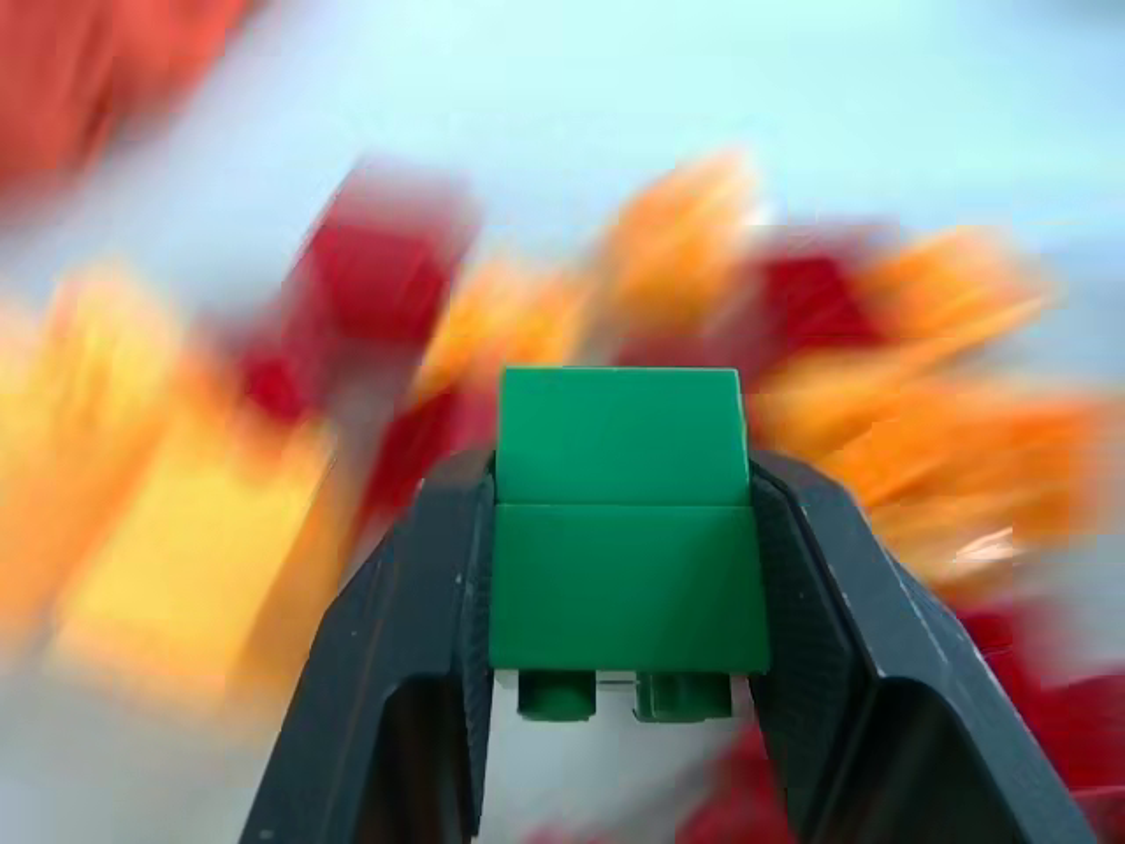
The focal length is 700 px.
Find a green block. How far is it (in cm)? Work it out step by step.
Location: (623, 554)
Opposite edges: (628, 670), (632, 369)
Size in the image = sqrt((632 - 628)^2 + (670 - 369)^2) = 301 px
Real size ≈ 3.7 cm
Distance from the camera = focal length * real size / size in the image = 700 * 3.7 / 301 = 8.6 cm
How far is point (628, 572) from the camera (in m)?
0.079
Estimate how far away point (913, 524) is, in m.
0.133
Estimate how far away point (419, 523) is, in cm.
7.2
